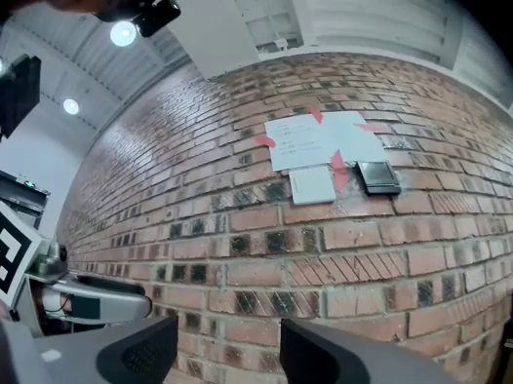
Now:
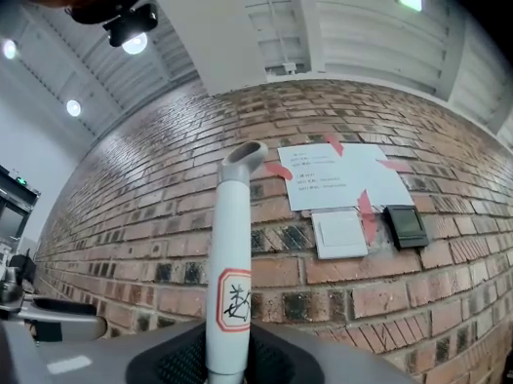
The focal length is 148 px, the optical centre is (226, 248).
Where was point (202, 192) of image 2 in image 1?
[203, 165]
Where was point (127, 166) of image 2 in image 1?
[135, 152]
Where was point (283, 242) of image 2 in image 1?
[266, 195]
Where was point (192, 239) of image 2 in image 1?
[197, 202]
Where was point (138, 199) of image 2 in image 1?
[150, 179]
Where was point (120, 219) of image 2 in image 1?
[136, 198]
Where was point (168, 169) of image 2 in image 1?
[173, 150]
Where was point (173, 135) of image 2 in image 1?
[174, 120]
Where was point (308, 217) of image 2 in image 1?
[287, 175]
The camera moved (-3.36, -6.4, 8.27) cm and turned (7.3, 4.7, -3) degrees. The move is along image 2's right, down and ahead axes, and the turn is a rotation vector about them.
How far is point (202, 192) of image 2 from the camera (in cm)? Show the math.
Match in image 1: (203, 165)
Lens distortion: too large to triangulate
Depth ≈ 37.3 cm
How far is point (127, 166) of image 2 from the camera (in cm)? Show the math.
Match in image 1: (135, 152)
Lens distortion: too large to triangulate
Depth ≈ 69.0 cm
